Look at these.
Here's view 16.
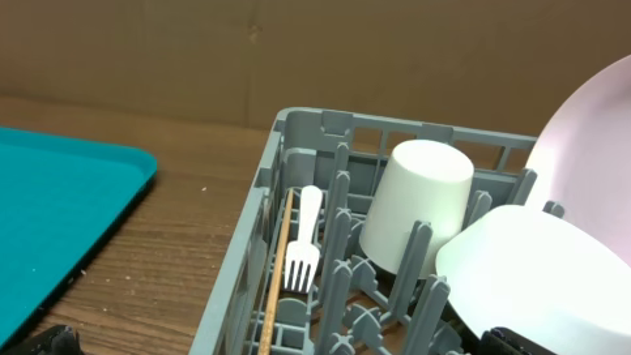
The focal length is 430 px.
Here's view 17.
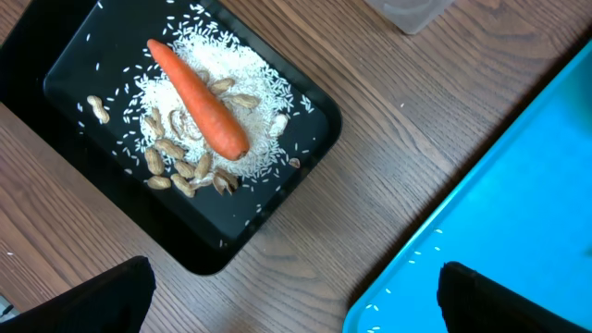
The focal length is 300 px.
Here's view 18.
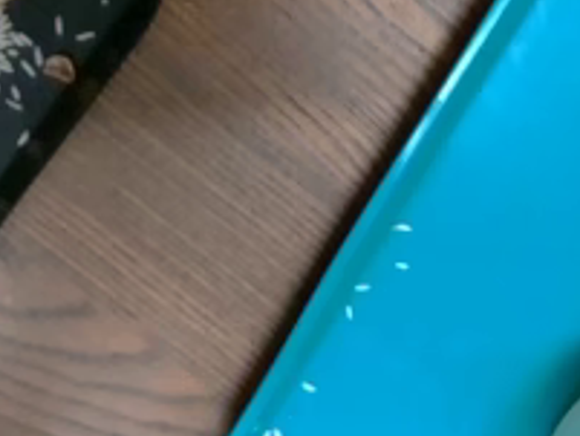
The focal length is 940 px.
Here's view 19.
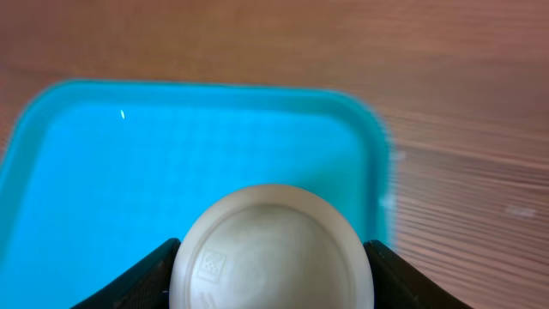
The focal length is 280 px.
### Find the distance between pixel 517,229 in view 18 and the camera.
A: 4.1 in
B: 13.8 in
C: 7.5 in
B: 13.8 in

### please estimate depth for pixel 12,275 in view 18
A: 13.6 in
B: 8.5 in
A: 13.6 in

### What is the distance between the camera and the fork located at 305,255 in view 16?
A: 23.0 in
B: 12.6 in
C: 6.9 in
B: 12.6 in

